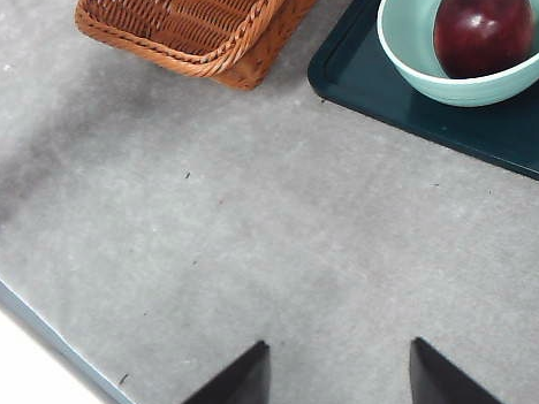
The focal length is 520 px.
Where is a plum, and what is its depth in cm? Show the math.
Position in the image: (484, 25)
Opposite edges: (434, 28), (532, 28)
Size in pixels = 532 - 434 = 98 px
Real size ~ 6.0 cm
Distance = focal length * real size / size in pixels = 520 * 6.0 / 98 = 31.8 cm
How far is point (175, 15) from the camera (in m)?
0.487
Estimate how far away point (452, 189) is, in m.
0.341
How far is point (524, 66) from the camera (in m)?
0.290
